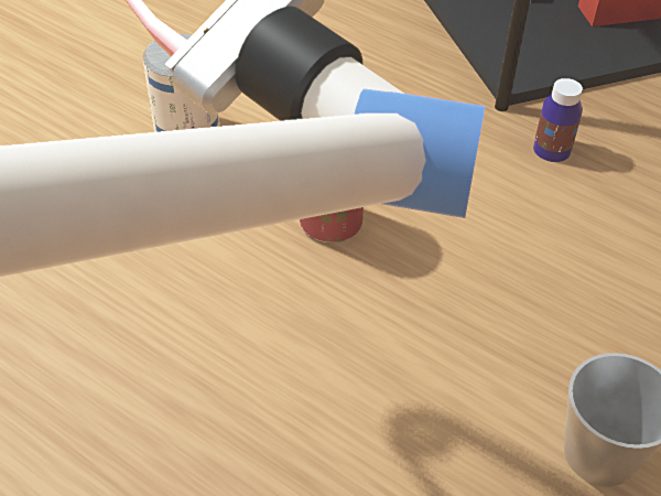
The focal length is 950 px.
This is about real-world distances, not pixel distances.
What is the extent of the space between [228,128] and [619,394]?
0.493 meters

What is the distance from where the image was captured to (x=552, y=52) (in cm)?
117.8

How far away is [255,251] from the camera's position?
0.966 metres

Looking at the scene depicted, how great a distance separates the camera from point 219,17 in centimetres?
62.1

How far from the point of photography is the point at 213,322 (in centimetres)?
90.4

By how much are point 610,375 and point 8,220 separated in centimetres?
57.6

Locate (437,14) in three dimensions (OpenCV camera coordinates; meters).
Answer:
(0.141, -0.305, 1.246)

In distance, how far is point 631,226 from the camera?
3.281 ft

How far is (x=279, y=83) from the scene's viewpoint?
1.883 ft

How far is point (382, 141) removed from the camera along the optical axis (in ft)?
1.666

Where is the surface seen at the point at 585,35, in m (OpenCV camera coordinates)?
(0.323, -0.269, 1.203)

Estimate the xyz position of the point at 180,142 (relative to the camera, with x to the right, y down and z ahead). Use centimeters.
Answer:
(-6.7, -4.7, 42.3)

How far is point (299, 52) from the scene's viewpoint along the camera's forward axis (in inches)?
22.43

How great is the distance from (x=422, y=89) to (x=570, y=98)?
0.204 metres

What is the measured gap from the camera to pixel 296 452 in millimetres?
810
